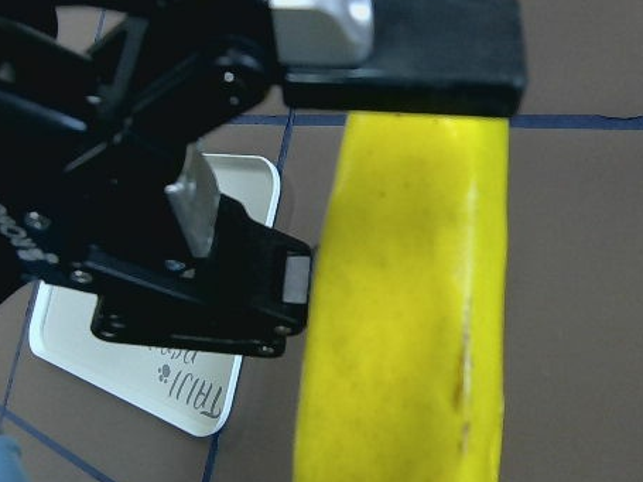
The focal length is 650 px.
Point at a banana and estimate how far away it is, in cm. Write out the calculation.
Location: (399, 412)
Endpoints: (306, 349), (501, 357)
Apparent span = √((501 − 306)² + (357 − 349)²) = 195 px
True span ≈ 4.2 cm
Depth = focal length × true span ÷ apparent span = 650 × 4.2 ÷ 195 = 14.0 cm
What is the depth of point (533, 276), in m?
0.443
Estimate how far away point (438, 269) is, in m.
0.136
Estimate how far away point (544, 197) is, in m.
0.449
